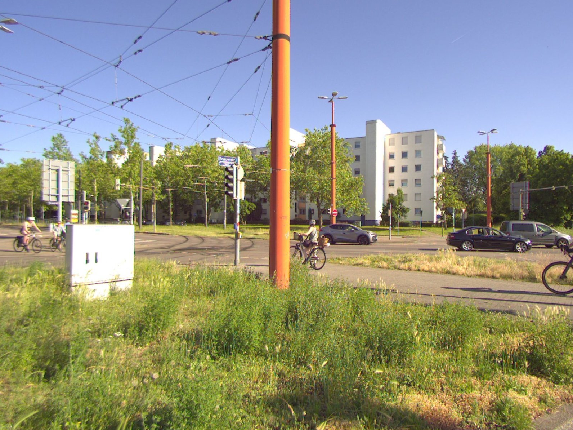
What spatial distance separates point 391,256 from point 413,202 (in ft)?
199

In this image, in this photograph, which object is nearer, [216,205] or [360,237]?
[360,237]

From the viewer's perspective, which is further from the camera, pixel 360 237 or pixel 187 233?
pixel 187 233

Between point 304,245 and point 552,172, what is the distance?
60.7m

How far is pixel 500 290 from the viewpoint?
752 centimetres

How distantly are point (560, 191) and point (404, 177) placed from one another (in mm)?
26538

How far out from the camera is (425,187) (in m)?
68.9

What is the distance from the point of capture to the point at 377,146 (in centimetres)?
7033

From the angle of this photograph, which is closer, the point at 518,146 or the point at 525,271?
the point at 525,271

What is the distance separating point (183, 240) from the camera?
27864 millimetres

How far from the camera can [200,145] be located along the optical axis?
5469cm

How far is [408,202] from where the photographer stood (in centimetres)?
7053

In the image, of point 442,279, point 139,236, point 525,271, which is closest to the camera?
point 442,279

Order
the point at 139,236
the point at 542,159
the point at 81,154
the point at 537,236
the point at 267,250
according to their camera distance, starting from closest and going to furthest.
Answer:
the point at 267,250, the point at 537,236, the point at 139,236, the point at 81,154, the point at 542,159

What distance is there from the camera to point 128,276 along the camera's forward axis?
8.93 metres

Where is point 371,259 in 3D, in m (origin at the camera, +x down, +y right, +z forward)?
(1.61, 3.18, 13.19)

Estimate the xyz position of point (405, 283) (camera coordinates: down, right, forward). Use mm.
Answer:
(1612, 2929, 8599)

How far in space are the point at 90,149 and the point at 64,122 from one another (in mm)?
39955

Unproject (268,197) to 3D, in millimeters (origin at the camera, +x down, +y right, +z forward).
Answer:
(-366, -375, 7672)

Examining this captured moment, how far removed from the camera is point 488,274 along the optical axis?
33.2 feet

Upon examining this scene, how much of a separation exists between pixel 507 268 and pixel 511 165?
76.6 meters

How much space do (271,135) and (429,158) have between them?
2677 inches

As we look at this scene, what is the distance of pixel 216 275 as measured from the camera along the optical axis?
7719 millimetres
